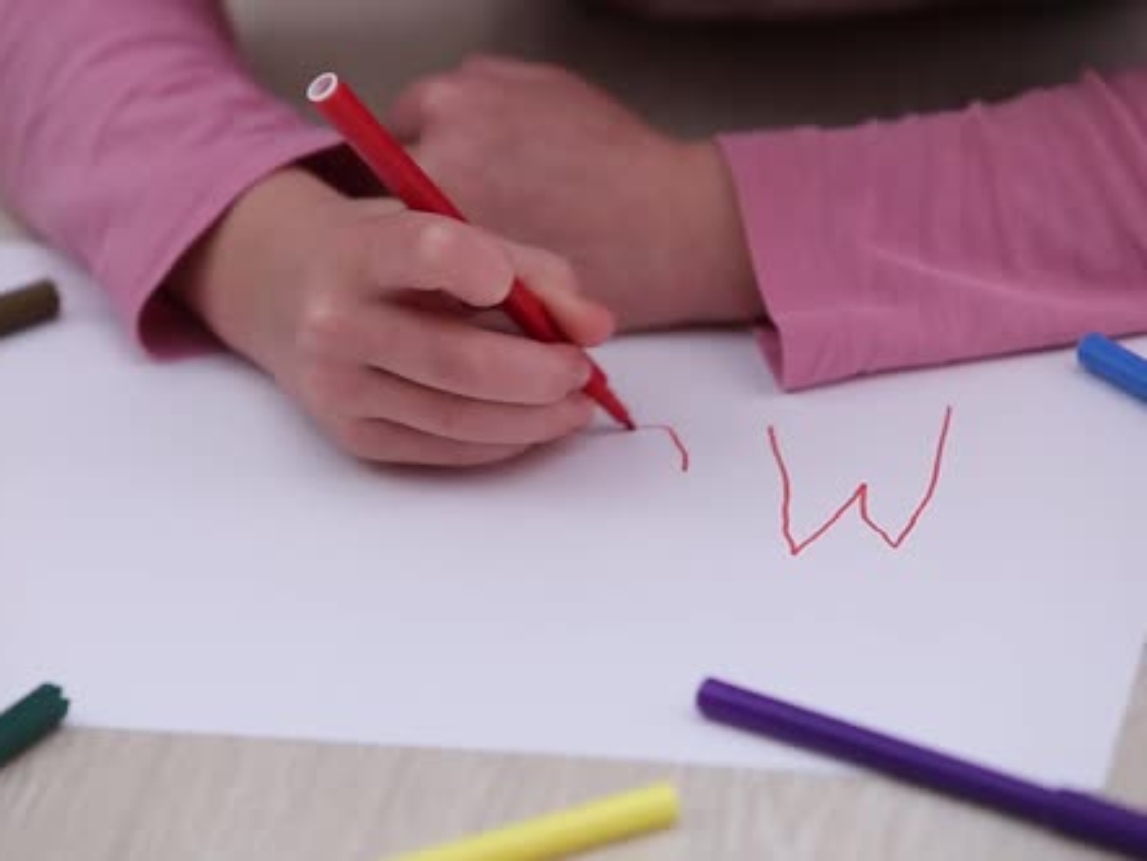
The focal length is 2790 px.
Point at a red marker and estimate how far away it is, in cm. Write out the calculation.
Position in the image: (437, 203)
Edge pixels: (315, 79), (631, 429)
Size in pixels = √((631 - 315)² + (429 - 79)²) = 472 px
True size ≈ 10.5 cm
Distance from the camera = focal length · true size / size in pixels = 2790 · 10.5 / 472 = 62.1 cm
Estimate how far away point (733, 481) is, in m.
0.653
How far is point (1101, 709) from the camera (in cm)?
58.3
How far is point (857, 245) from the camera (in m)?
0.690
